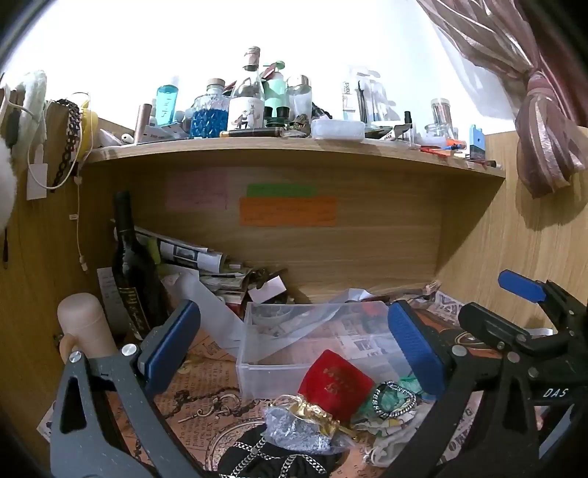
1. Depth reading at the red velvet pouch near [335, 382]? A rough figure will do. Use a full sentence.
The red velvet pouch near [335, 382] appears at a camera distance of 212 millimetres.
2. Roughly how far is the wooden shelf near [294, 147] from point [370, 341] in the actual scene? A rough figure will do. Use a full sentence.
The vector from the wooden shelf near [294, 147] to point [370, 341] has a length of 373 millimetres.
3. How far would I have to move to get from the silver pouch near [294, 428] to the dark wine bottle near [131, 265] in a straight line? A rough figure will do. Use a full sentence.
The silver pouch near [294, 428] and the dark wine bottle near [131, 265] are 289 millimetres apart.
